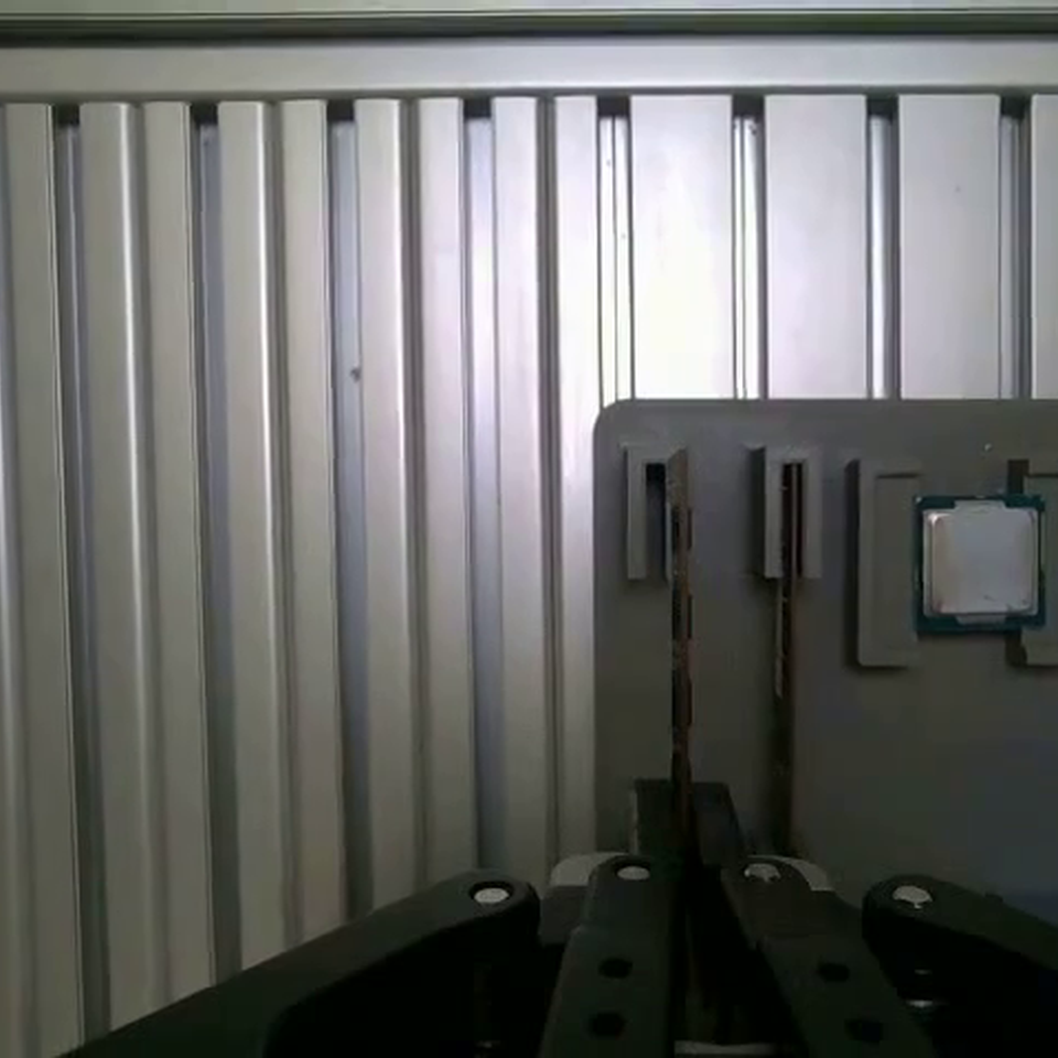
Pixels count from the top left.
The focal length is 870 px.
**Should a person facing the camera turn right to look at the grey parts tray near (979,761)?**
No

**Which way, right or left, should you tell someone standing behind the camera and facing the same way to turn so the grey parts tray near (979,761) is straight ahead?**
Right

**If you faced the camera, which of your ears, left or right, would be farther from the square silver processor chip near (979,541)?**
Right

